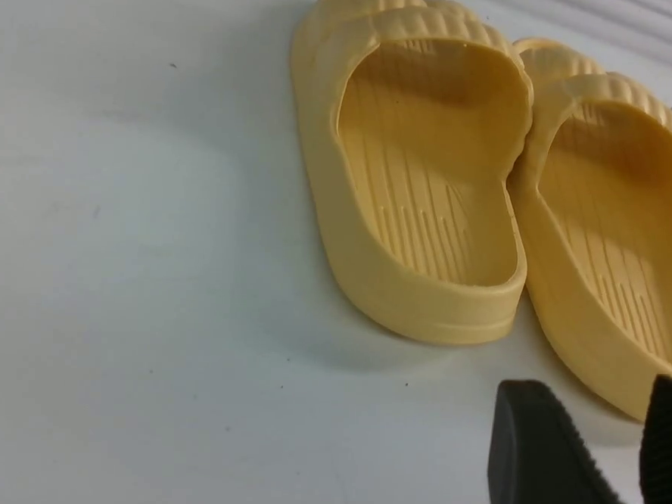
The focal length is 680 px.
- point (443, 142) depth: 13.3 inches
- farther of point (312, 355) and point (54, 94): Point (54, 94)
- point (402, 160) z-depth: 12.5 inches
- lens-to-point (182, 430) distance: 8.1 inches
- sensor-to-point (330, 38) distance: 12.4 inches
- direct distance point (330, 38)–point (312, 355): 6.1 inches
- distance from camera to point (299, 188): 11.7 inches
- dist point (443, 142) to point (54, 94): 7.0 inches
